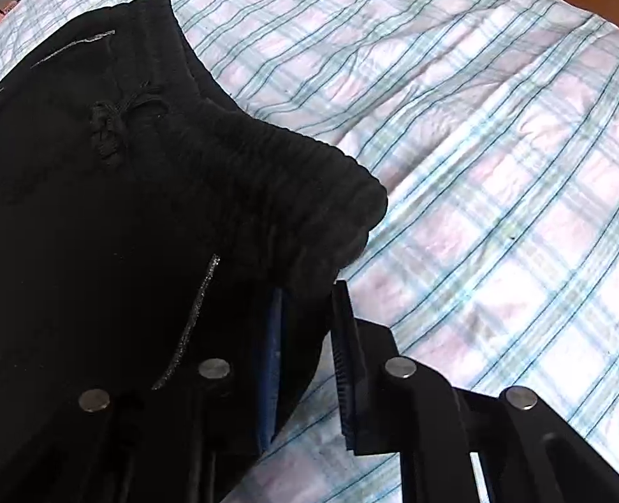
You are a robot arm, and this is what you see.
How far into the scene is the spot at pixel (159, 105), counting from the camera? Approximately 18.6 centimetres.
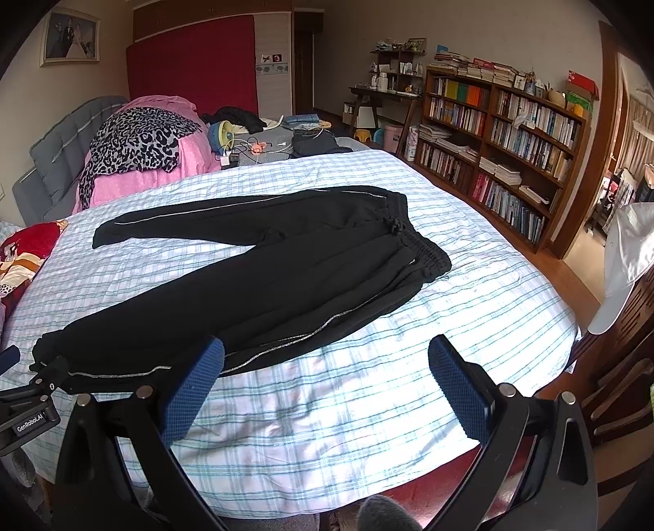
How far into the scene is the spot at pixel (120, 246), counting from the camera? Approximately 50.8 centimetres.
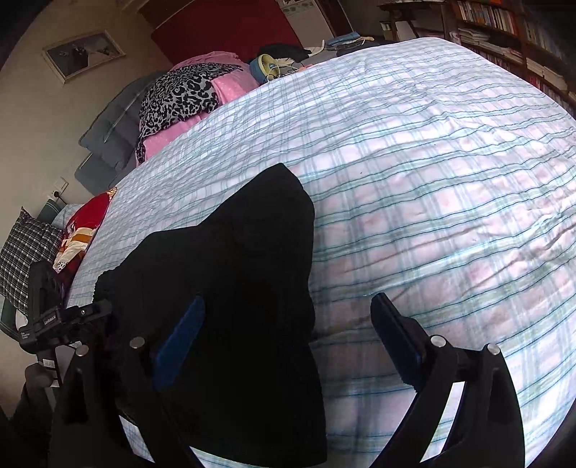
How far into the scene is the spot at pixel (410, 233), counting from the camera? Approximately 14.8 centimetres.
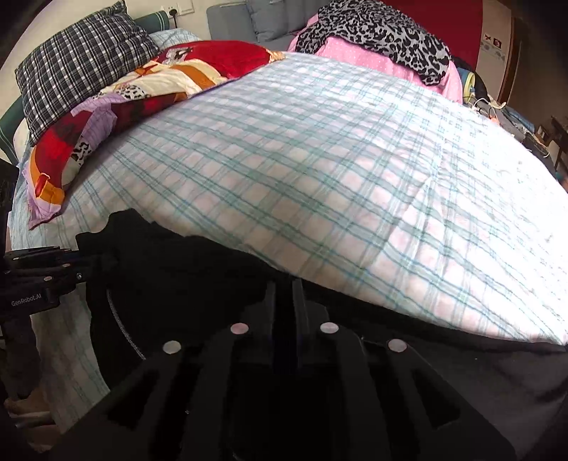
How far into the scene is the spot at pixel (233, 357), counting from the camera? Approximately 6.3 centimetres.
